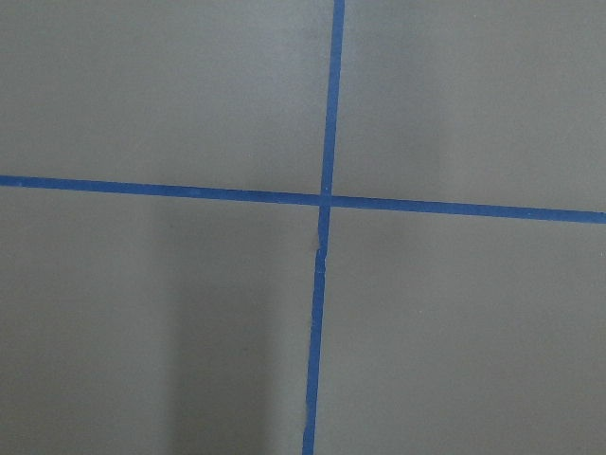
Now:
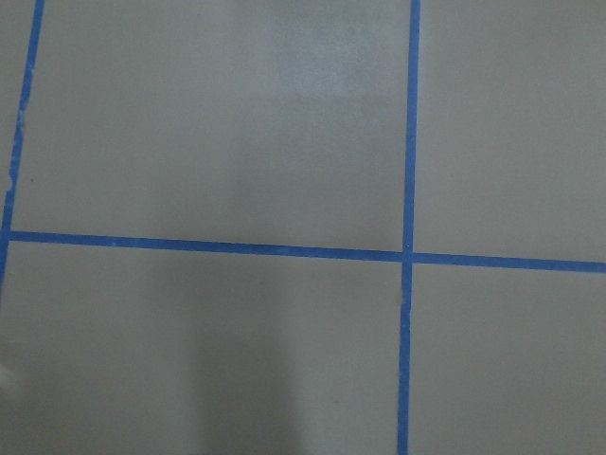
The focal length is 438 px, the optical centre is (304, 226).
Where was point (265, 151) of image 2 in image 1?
[179, 86]
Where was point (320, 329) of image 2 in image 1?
[231, 274]
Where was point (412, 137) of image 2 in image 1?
[335, 73]
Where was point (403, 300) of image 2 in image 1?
[319, 246]
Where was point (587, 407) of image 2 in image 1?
[509, 359]
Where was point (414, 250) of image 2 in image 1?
[332, 193]
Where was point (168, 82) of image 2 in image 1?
[78, 12]
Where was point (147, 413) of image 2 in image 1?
[52, 357]
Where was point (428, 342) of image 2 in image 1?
[343, 289]
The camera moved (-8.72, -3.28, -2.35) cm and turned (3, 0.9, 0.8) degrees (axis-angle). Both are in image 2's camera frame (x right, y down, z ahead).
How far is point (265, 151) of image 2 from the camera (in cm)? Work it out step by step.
In image 1: (179, 86)
Lens distortion: small
Without the rotation = (179, 86) rotated by (-3, -0.9, -0.8) degrees = (172, 112)
Disparity in x = 172 - 265 = -93 px
Pixels from centre = 172 - 304 = -132 px
Depth = (focal length · move right - pixels from centre · move ahead) / disparity = (438 · (-8.72) - (-132) · (-2.35)) / (-93) = (-3819.36 - 310.2) / (-93) = -4129.56 / (-93) = 44.4 cm
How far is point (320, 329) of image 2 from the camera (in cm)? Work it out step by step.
In image 1: (231, 274)
Lens distortion: small
Without the rotation = (231, 274) rotated by (-3, -0.9, -0.8) degrees = (224, 299)
Disparity in x = 224 - 320 = -96 px
Pixels from centre = 224 - 304 = -80 px
Depth = (focal length · move right - pixels from centre · move ahead) / disparity = (438 · (-8.72) - (-80) · (-2.35)) / (-96) = (-3819.36 - 188) / (-96) = -4007.36 / (-96) = 41.7 cm
